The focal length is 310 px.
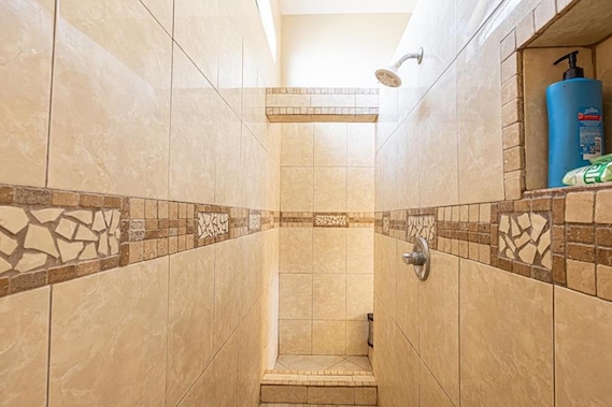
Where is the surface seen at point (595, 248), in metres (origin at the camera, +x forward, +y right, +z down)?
(0.40, 0.38, 0.06)

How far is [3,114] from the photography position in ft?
1.07

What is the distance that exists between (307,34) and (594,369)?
2808 mm

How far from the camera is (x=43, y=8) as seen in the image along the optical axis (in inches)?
14.6

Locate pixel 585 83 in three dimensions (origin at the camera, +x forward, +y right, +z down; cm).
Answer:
(49, 45, -19)

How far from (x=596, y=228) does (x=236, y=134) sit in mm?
1074

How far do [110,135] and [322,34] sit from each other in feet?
8.40

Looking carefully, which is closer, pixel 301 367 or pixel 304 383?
pixel 304 383

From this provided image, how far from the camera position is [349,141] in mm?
2621

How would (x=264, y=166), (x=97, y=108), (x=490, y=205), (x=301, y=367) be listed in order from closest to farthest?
(x=97, y=108), (x=490, y=205), (x=264, y=166), (x=301, y=367)

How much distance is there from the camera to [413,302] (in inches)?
45.9

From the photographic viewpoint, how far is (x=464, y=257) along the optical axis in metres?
0.77

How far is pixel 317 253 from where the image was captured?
260 cm

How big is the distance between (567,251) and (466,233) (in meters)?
0.31

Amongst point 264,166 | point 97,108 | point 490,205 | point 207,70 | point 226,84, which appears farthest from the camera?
point 264,166

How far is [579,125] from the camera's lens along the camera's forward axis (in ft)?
1.62

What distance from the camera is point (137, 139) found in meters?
0.56

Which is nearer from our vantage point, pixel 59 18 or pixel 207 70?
pixel 59 18

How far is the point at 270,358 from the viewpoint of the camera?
7.19 ft

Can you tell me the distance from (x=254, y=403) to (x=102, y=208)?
1.62m

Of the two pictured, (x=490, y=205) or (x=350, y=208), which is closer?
(x=490, y=205)

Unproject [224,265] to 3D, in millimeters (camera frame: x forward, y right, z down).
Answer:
(1074, -277, 213)

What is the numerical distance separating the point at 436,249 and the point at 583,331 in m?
0.54
